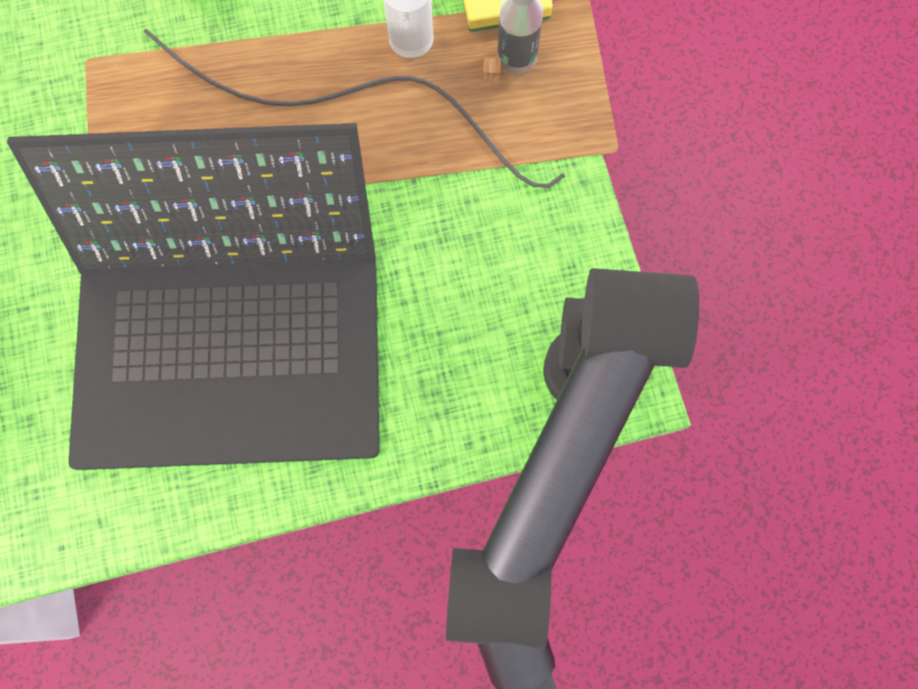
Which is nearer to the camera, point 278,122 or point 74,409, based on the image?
point 74,409

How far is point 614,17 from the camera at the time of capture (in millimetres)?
1989

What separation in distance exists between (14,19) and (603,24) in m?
1.160

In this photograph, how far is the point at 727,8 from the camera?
6.539 feet

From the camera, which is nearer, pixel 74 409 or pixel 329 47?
pixel 74 409

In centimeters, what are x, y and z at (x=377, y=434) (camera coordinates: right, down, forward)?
(-9.4, 10.3, 110.8)

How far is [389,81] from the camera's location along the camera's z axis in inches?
48.61

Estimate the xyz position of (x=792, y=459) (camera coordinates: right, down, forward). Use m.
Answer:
(0.603, 0.208, 1.745)

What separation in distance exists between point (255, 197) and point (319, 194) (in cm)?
7.1

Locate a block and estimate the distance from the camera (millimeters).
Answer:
[491, 69], 1219 millimeters

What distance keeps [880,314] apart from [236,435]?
4.190ft

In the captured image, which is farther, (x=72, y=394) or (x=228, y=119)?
(x=228, y=119)

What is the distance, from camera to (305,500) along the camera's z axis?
1100 mm

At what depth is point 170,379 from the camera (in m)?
1.125

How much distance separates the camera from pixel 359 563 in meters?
1.702

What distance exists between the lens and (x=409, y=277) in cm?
117.0

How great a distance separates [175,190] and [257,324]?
7.31 inches

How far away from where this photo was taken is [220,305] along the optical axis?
114.8 cm
